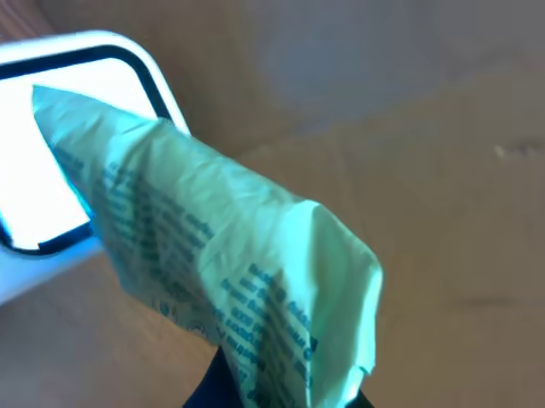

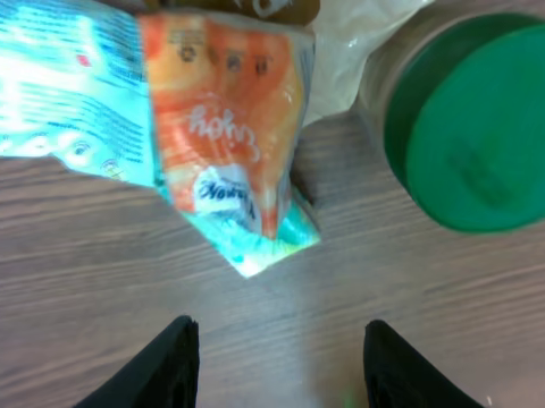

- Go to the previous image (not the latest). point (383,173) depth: 206 millimetres
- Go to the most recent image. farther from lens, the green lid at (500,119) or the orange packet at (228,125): The orange packet
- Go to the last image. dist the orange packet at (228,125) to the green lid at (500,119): 81 millimetres
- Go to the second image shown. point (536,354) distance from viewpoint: 298 millimetres
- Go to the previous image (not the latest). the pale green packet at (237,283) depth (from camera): 71 millimetres
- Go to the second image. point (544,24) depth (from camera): 87 millimetres
